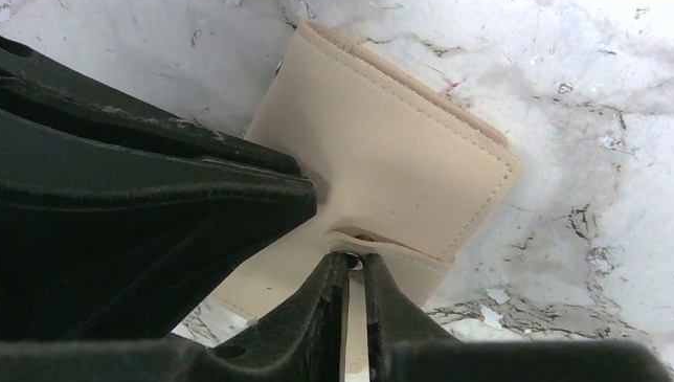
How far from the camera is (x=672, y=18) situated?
0.12 m

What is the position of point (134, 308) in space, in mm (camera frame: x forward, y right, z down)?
(112, -48, 28)

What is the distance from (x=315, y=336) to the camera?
8.3 centimetres

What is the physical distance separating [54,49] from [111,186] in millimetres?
112

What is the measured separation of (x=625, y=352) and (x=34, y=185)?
0.08 metres

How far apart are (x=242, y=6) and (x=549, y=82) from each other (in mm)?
97

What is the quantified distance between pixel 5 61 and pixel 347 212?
9.3cm

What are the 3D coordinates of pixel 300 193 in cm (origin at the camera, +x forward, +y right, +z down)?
(13.2, -1.0, 0.1)

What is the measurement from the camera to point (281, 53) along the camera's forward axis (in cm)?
14.8

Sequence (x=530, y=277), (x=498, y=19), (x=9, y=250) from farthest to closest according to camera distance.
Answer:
(x=530, y=277) → (x=498, y=19) → (x=9, y=250)

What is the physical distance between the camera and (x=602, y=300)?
0.514 ft

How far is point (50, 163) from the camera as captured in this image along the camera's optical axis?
7.6cm

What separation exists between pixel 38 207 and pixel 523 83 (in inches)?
4.91

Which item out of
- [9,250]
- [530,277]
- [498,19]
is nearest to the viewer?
[9,250]

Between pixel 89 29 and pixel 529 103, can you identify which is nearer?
pixel 529 103

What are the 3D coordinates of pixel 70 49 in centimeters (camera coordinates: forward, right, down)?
(16.5, -9.1, -4.9)

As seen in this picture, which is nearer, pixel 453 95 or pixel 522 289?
pixel 453 95

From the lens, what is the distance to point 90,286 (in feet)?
0.32

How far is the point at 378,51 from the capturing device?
14.1 centimetres

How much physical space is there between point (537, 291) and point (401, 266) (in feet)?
0.18

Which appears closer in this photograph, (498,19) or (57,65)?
(57,65)

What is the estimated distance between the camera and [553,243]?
0.500 feet

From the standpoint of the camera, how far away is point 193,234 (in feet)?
0.36
